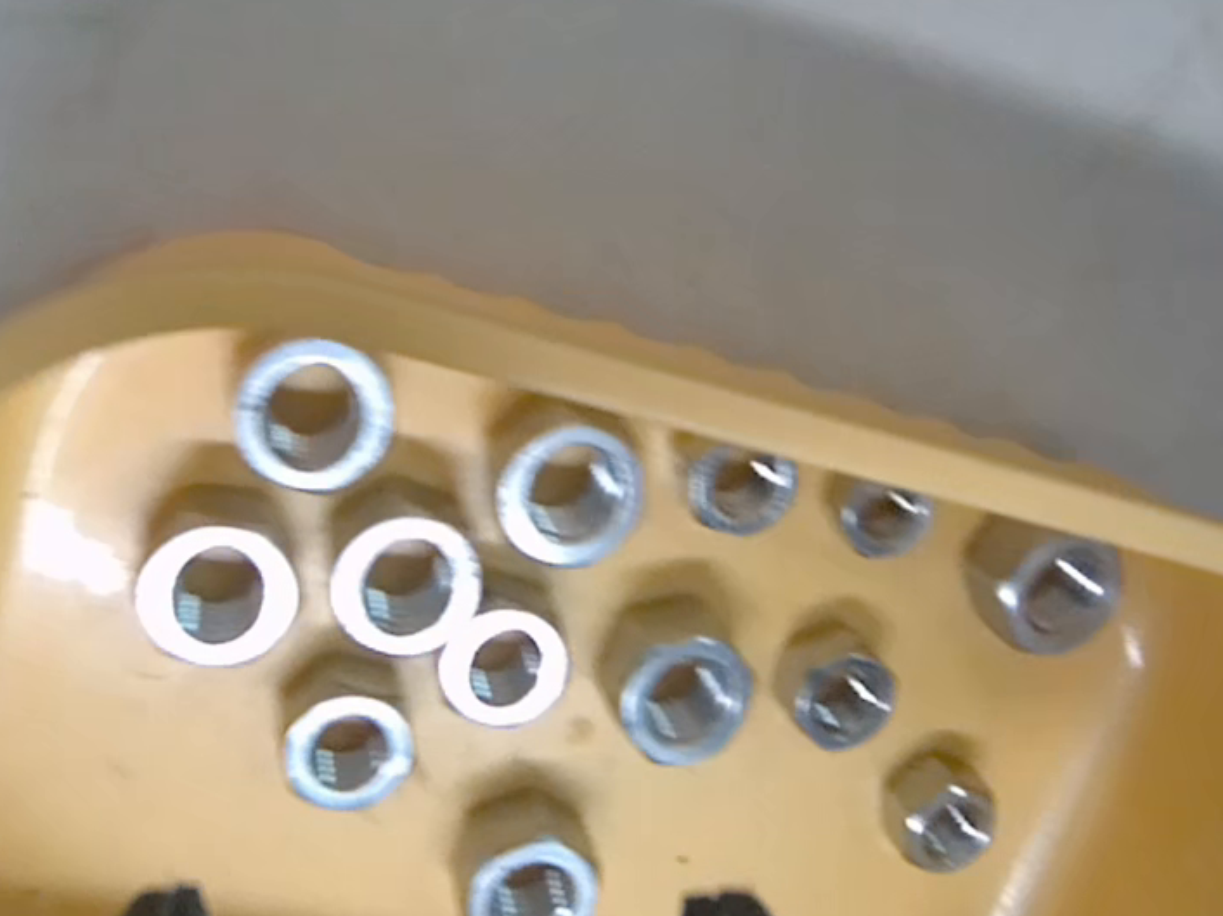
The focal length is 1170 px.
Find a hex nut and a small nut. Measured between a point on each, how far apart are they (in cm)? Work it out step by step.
Hex nut: pixel (213, 593), depth ≈ 19.0 cm
Small nut: pixel (674, 657), depth ≈ 19.7 cm
Gap across the image ≈ 7.7 cm
Depth gap = 19.7 − 19.0 = 0.7 cm
Total distance = √(gap across the image² + depth gap²) = √(7.7² + 0.7²) = 7.7 cm
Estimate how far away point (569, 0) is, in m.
0.178
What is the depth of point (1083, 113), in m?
0.197
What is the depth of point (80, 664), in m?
0.191
